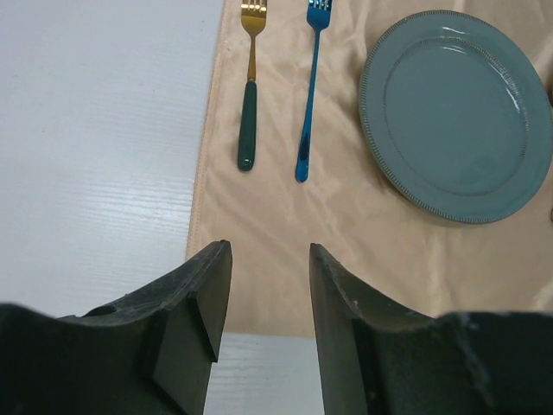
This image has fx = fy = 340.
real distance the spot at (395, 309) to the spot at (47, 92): 31.7 cm
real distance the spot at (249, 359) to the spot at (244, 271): 7.2 cm
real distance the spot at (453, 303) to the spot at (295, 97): 24.6 cm
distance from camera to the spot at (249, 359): 27.8 cm
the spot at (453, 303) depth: 32.1 cm
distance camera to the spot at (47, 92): 27.4 cm
